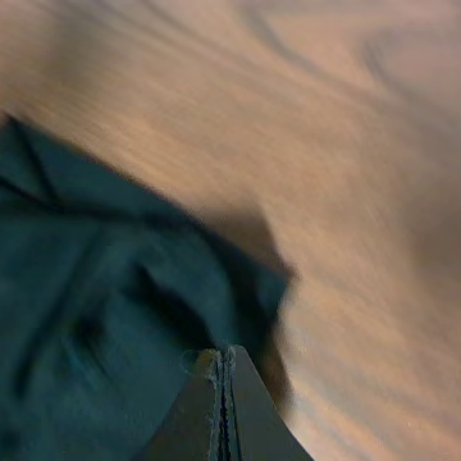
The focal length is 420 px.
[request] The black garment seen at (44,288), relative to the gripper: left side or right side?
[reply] Left.
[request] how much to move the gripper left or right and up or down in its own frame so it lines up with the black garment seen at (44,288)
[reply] 11.2cm to the left, then 7.1cm down.
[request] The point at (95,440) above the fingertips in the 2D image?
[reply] No.
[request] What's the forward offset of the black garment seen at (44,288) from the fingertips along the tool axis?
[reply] 14.8cm.
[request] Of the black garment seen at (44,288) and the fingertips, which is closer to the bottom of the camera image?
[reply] The fingertips.
